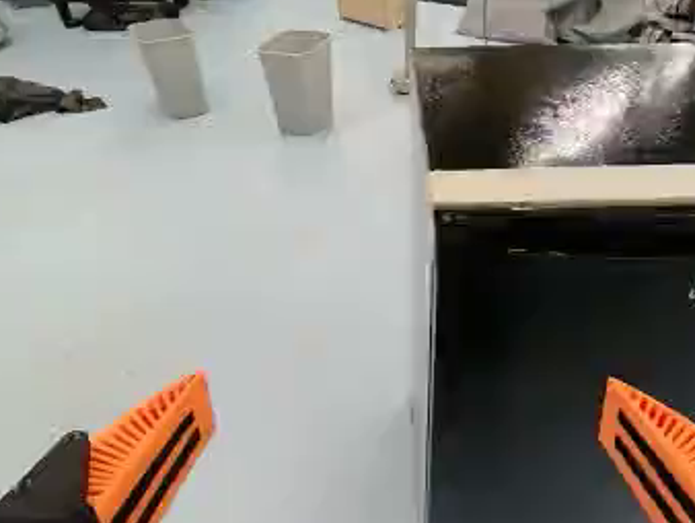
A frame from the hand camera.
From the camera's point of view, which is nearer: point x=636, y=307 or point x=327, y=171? Point x=636, y=307
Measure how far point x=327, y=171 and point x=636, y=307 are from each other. About 1.80 meters
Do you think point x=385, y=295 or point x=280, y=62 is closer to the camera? Point x=385, y=295
